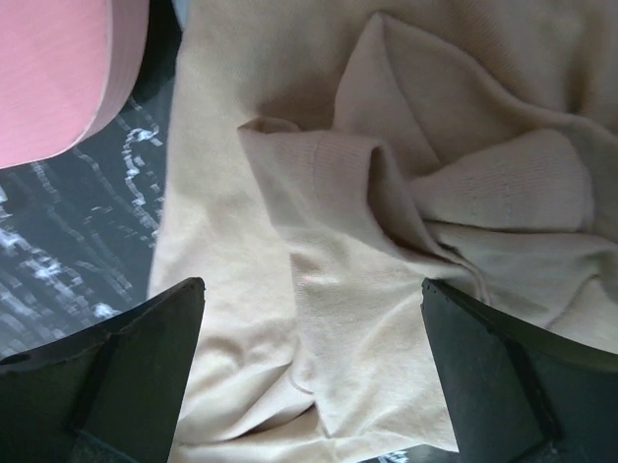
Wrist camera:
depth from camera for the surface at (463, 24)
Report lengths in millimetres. Around 97 mm.
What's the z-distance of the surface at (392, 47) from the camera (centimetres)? Around 10.4 cm.
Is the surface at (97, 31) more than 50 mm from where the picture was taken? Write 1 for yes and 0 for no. 1
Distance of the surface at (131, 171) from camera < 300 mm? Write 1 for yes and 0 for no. 1
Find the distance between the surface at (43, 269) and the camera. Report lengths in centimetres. Around 28.2 cm.
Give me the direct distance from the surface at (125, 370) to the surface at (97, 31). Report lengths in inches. Around 3.6 in.
